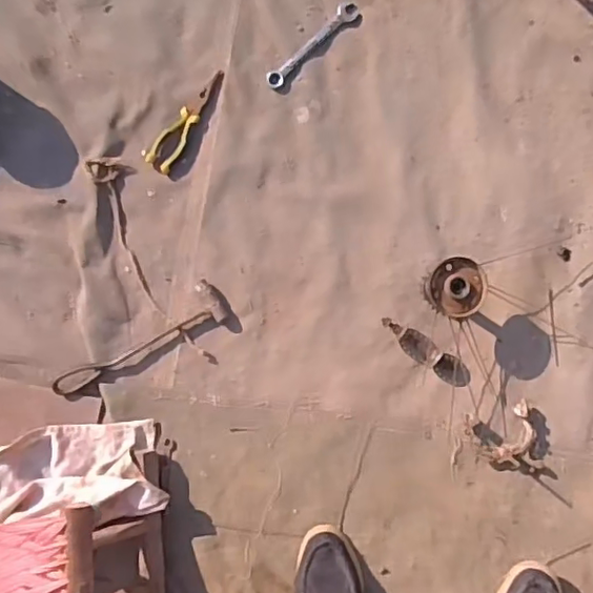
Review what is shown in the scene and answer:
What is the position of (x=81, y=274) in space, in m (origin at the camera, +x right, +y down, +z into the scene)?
(-0.348, -0.035, 0.992)

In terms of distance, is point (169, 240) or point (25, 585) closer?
point (25, 585)

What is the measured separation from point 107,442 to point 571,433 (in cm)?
72.5

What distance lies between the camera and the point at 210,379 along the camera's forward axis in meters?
0.98

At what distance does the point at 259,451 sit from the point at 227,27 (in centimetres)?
68.5

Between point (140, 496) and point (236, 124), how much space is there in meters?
0.60

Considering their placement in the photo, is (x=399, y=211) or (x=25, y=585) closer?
(x=25, y=585)

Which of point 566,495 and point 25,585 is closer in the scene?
point 25,585

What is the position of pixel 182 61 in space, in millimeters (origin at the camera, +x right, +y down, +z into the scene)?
(-185, -381, 994)

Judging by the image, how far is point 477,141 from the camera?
99.0cm

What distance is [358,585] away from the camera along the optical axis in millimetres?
924

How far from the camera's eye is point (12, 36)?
1000 mm

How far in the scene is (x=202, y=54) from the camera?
994 mm

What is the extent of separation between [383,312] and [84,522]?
52.2 cm

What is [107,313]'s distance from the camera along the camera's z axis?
98.6 centimetres

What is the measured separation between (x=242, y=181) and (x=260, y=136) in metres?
0.08

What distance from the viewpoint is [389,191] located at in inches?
38.46

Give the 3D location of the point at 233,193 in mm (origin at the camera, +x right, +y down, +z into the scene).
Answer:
(-101, -165, 989)

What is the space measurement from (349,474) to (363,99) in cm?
59.9

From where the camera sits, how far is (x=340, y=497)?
968mm

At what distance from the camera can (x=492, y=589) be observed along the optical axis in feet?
3.11
